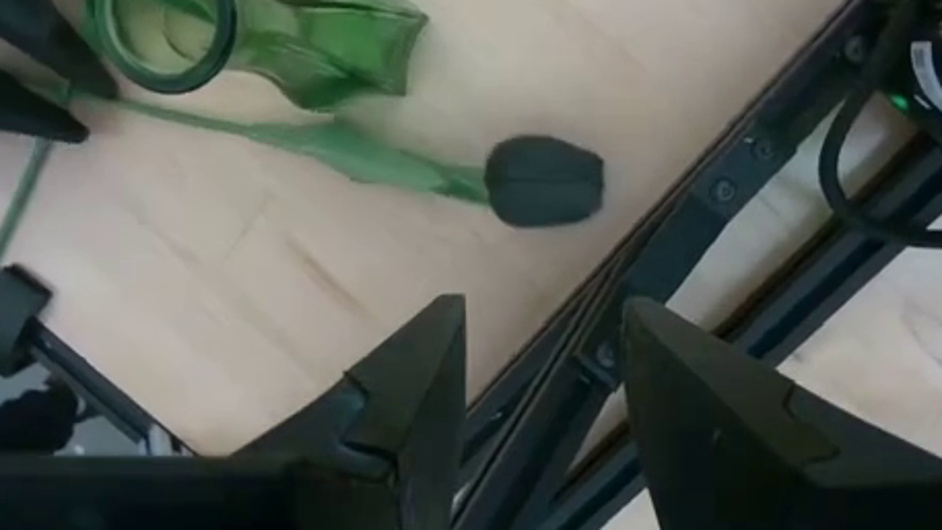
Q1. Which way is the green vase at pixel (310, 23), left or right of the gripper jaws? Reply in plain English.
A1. The green vase at pixel (310, 23)? left.

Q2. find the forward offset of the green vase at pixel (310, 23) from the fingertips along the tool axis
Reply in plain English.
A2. 0.125 m from the fingertips.

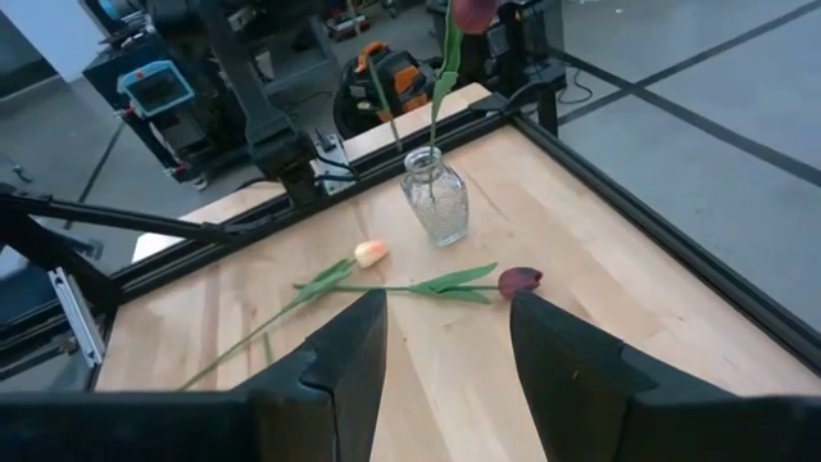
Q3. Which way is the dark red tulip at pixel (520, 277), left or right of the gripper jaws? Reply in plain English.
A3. The dark red tulip at pixel (520, 277)? right.

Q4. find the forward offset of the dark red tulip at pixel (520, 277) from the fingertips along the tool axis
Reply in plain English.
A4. 0.306 m from the fingertips.

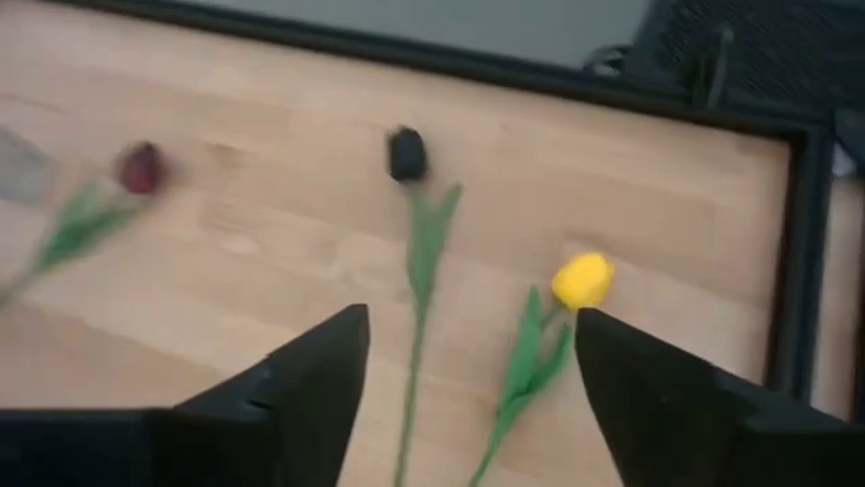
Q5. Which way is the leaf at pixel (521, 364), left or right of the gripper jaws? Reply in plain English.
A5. The leaf at pixel (521, 364)? right.

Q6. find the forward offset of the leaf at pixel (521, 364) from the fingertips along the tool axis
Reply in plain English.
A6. 0.177 m from the fingertips.

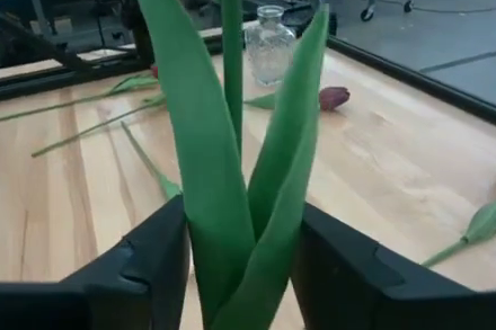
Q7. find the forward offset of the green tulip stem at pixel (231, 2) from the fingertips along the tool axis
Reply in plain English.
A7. 0.013 m from the fingertips.

